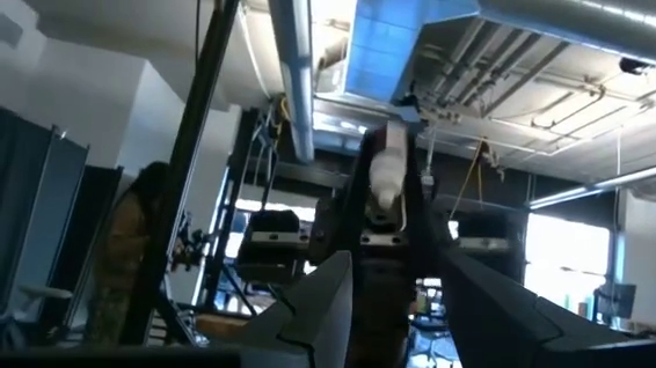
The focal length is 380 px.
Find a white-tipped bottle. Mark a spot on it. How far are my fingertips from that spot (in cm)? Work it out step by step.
Where the fingertips would meet: pixel (404, 270), depth ≈ 10.9 cm
White-tipped bottle: pixel (387, 173), depth ≈ 18.6 cm
Ahead = object depth − fingertip depth = 18.6 − 10.9 = 7.7 cm
Right of the fingertips ≈ -0.1 cm
Down from the fingertips ≈ -3.5 cm
Straight-line distance = √(ahead² + right² + down²) = √(7.7² + (-0.1)² + (-3.5)²) = 8.5 cm
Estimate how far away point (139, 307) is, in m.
0.652
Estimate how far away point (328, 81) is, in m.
3.430
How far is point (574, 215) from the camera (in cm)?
458.7
